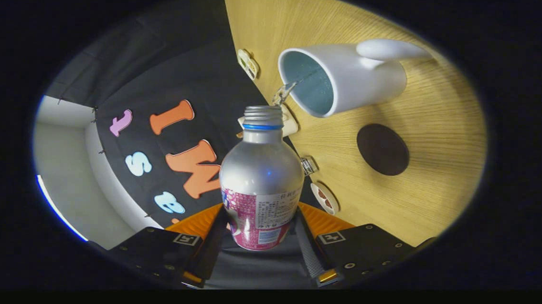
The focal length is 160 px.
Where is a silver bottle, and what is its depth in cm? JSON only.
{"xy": [262, 171], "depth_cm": 9.5}
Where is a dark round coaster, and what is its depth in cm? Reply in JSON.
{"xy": [383, 149], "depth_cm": 14.3}
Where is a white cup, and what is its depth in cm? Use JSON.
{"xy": [357, 80], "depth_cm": 6.6}
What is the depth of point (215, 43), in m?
0.634
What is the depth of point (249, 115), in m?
0.100
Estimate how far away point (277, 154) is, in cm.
10.1
